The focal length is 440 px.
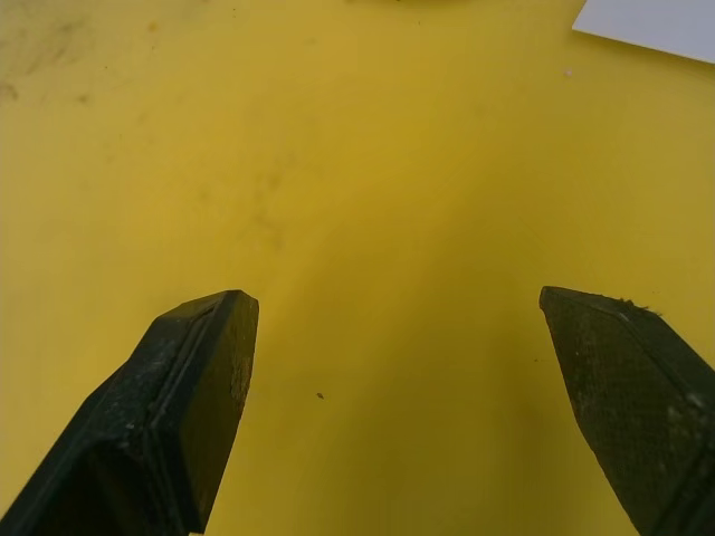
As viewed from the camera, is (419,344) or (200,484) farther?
(419,344)

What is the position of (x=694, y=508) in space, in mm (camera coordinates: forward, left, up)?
(61, -47, -33)

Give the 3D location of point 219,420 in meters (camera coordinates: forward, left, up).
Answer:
(0.074, 0.023, -0.025)

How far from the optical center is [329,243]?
0.510 ft

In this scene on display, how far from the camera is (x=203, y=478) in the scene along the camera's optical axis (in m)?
0.07

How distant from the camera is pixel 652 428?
0.213 feet

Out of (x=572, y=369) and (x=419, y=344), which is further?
(x=419, y=344)

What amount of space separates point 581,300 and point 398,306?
5.3 cm

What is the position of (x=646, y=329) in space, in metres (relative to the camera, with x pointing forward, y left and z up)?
(0.071, -0.047, -0.009)

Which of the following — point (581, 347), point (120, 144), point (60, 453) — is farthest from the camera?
point (120, 144)

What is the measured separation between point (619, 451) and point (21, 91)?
32.0 cm

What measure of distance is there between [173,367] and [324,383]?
0.05m

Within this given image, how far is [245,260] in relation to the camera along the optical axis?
0.17m

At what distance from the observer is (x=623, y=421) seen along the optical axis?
72 mm

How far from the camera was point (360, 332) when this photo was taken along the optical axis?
0.13 metres

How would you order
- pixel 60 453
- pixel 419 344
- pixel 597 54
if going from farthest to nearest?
pixel 597 54
pixel 419 344
pixel 60 453

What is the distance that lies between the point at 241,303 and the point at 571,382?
7.0 centimetres

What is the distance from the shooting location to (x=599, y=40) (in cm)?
16.3

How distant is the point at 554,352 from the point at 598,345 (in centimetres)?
1.5

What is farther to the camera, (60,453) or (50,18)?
(50,18)

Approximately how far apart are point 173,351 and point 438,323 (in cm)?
7.2

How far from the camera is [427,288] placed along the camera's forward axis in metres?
0.13

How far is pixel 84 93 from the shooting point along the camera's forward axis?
23.2 cm
